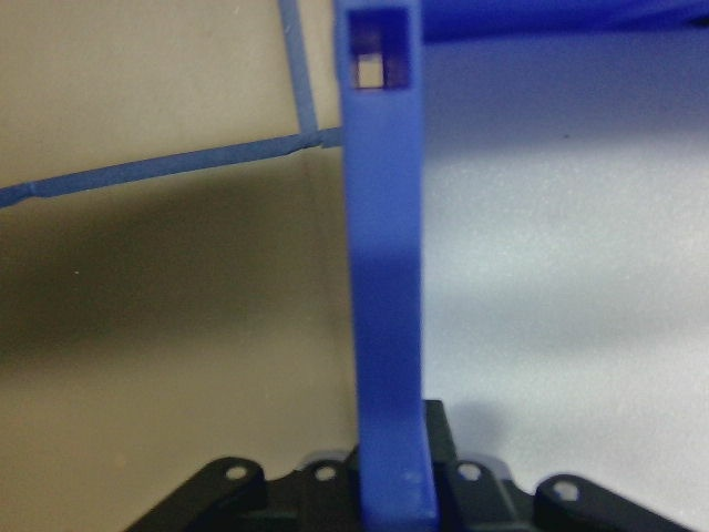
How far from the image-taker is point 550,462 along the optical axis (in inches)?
10.06

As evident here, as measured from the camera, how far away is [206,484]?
108 mm

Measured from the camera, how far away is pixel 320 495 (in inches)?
4.16

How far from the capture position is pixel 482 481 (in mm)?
109

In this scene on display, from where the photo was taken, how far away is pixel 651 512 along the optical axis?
0.318 feet

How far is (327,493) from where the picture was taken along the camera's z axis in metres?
0.107

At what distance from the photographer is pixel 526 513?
99mm

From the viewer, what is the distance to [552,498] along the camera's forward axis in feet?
0.330
